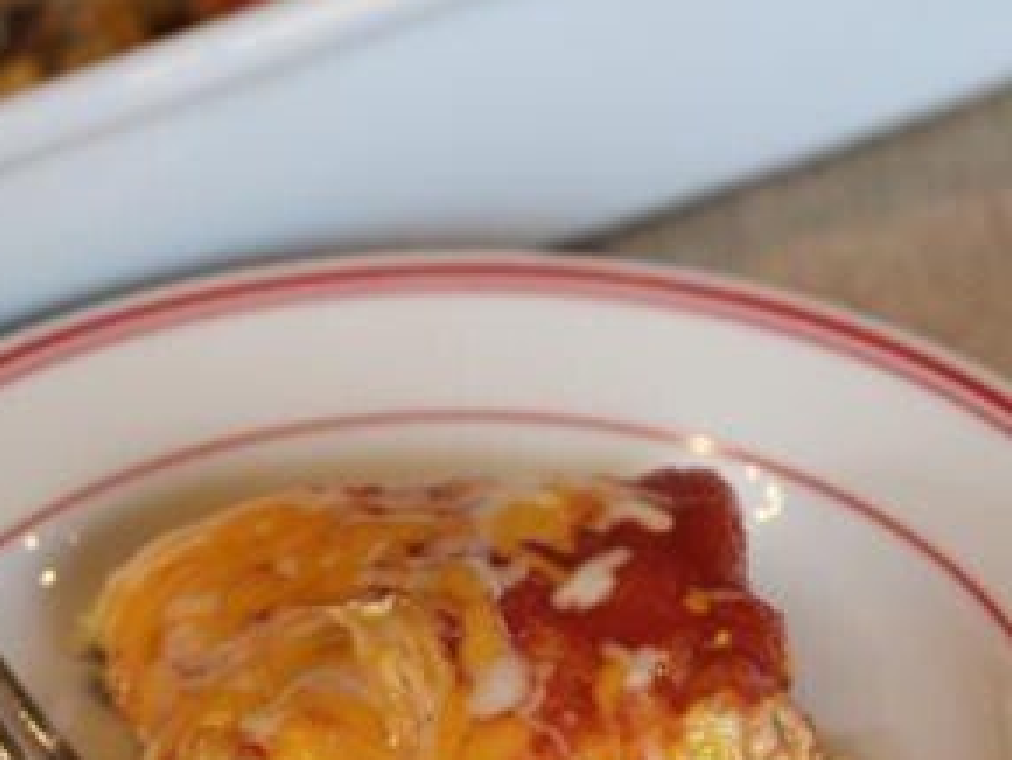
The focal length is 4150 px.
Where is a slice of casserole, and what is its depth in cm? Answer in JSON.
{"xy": [463, 702], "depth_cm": 71.3}
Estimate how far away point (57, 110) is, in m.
0.815
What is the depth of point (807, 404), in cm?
82.1
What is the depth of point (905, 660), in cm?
77.0
